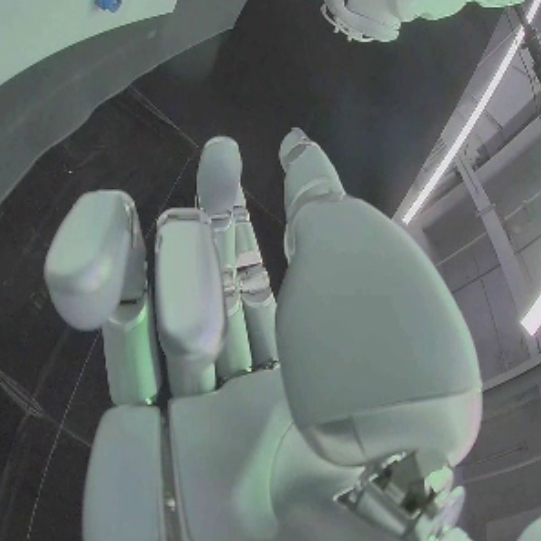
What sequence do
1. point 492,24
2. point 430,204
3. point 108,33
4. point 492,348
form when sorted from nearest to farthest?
point 108,33 → point 492,24 → point 492,348 → point 430,204

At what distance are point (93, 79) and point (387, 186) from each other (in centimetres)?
112.8

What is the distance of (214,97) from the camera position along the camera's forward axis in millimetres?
807

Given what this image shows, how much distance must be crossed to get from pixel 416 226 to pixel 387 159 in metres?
1.92

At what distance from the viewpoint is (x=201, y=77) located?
30.00 inches

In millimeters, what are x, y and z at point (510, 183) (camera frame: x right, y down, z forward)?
(2392, -602, 1644)

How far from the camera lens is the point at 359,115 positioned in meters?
0.86

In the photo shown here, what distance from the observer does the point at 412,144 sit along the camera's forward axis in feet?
3.04

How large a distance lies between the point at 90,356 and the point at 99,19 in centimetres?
70.3

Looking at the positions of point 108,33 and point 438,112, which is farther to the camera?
point 438,112

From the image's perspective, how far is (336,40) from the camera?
2.299ft

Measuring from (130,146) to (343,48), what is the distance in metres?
0.81

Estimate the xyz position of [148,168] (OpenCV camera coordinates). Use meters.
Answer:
(-0.429, -0.268, 0.770)

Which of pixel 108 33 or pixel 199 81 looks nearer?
pixel 108 33

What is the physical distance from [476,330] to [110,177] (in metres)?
2.71

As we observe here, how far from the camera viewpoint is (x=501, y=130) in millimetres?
1848

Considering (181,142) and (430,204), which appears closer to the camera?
(181,142)

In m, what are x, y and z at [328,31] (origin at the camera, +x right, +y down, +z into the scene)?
(0.195, -0.671, 0.681)

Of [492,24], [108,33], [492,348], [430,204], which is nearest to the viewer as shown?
[108,33]

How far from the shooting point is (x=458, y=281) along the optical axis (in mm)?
2097

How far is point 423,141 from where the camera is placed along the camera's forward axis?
0.92 metres

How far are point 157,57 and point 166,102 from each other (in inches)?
21.09

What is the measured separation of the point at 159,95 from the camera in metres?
0.78
